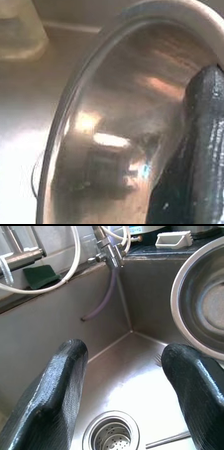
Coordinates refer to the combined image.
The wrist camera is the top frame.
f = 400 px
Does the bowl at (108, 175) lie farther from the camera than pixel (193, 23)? Yep
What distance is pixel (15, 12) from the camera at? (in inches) It's about 19.8 inches away.
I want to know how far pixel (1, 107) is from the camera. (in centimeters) Looks like 50.7 centimeters.
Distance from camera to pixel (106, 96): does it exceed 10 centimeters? Yep
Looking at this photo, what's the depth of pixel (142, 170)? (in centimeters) The depth is 17.0 centimeters.
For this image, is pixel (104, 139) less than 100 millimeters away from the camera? Nope
